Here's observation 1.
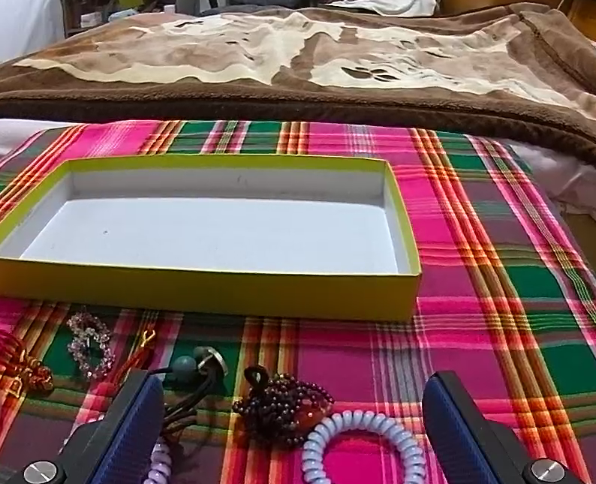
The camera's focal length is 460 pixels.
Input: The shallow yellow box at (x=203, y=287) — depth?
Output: ~244 mm
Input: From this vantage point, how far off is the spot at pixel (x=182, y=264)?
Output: ~293 mm
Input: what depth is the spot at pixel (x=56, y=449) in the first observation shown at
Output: ~178 mm
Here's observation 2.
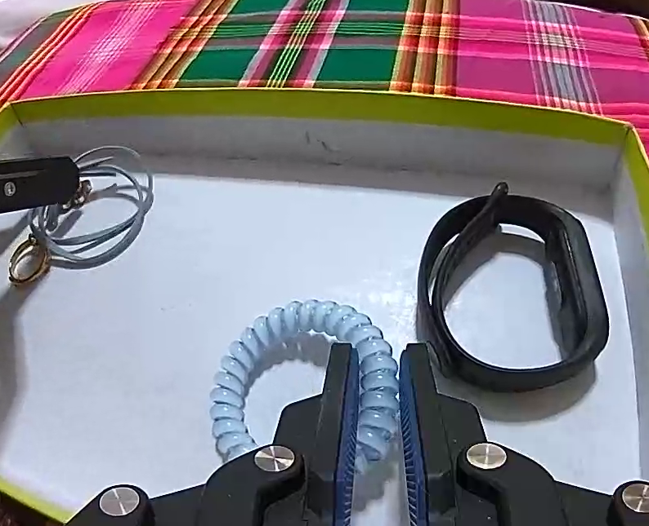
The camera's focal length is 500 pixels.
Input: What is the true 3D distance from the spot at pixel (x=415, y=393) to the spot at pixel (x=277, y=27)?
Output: ~239 mm
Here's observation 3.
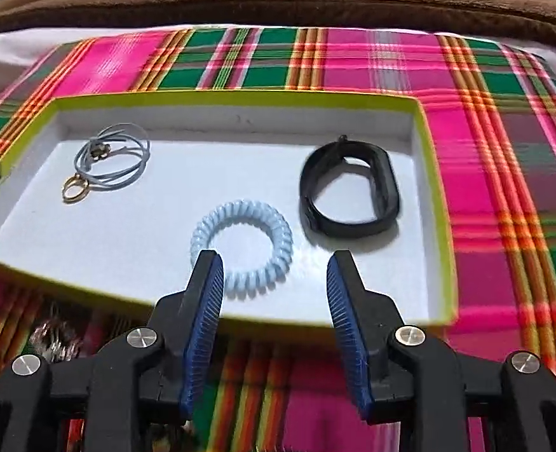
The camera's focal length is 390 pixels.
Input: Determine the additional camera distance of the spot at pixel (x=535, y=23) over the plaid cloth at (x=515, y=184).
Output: ~168 mm
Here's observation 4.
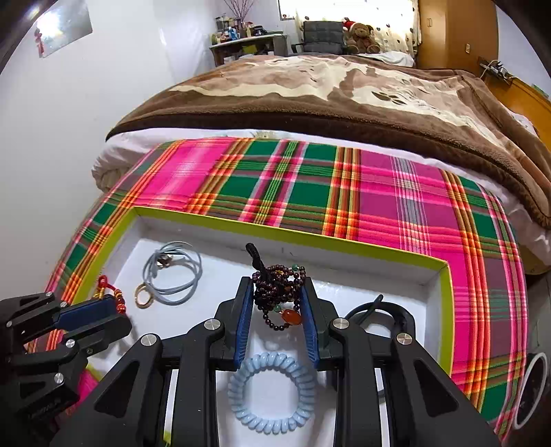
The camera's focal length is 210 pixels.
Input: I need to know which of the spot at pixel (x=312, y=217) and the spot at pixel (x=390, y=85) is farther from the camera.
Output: the spot at pixel (x=390, y=85)
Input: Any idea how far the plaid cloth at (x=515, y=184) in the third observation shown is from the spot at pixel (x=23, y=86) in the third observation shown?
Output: ~468 mm
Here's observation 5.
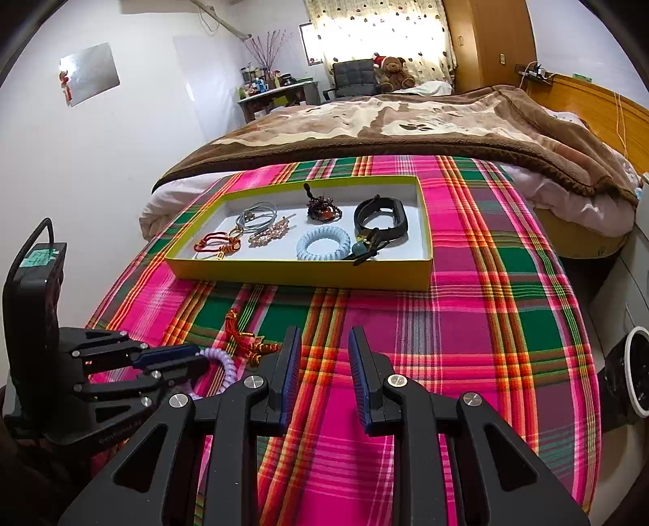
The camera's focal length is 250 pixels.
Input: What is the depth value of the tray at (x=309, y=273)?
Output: ~200 mm
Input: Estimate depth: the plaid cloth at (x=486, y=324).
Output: ~152 mm
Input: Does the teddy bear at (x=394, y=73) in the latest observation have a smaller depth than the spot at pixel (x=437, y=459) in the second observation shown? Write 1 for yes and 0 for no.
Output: 0
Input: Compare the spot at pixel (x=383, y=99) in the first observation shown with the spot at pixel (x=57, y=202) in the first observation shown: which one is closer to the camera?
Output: the spot at pixel (x=57, y=202) in the first observation shown
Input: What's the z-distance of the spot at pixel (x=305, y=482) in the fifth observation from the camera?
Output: ~104 mm
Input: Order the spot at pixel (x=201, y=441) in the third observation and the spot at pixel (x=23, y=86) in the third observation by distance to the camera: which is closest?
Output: the spot at pixel (x=201, y=441) in the third observation
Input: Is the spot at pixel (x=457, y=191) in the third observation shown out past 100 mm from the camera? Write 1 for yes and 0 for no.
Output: 1
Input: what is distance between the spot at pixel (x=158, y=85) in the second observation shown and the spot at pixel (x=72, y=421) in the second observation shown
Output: ~177 mm
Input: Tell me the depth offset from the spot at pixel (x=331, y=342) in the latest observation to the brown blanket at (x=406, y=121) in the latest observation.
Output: ~660 mm
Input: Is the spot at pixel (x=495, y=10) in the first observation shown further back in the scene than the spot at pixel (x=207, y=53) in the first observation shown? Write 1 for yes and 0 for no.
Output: 1
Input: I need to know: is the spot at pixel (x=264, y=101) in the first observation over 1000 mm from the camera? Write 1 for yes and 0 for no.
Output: 0
